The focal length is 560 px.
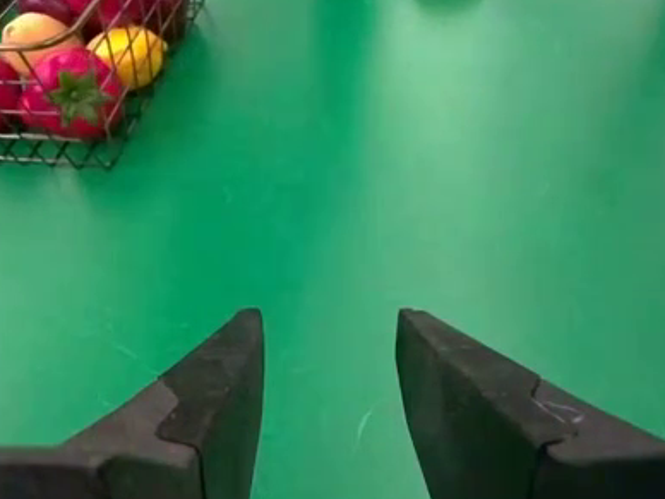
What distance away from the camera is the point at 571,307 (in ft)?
1.026

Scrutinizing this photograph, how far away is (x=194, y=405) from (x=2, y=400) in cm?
29.8

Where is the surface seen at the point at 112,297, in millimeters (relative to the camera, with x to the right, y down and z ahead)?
(-138, 30, 337)

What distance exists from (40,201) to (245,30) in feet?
0.799

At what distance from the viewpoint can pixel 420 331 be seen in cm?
9.5

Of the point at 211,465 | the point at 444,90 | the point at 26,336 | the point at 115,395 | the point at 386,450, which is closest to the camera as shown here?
the point at 211,465

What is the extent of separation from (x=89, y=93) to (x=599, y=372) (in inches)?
14.32

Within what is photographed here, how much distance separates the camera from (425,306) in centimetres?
31.9

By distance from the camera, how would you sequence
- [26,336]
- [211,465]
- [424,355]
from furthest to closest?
[26,336], [424,355], [211,465]

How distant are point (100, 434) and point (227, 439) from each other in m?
0.016

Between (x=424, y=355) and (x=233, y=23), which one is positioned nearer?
(x=424, y=355)

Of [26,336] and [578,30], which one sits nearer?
[26,336]

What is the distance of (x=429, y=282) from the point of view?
0.329 meters

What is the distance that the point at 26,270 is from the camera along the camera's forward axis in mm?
355

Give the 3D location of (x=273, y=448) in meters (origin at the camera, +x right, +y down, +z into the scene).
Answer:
(-0.030, 0.099, 0.277)

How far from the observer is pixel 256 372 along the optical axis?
90 millimetres

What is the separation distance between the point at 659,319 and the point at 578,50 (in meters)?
0.238

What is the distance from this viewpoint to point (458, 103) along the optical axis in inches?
16.48

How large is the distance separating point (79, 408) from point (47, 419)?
0.019m

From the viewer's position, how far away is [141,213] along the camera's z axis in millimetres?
376

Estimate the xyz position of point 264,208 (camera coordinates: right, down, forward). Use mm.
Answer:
(-46, -28, 371)

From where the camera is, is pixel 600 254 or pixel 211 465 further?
pixel 600 254

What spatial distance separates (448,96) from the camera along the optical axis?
42.4cm
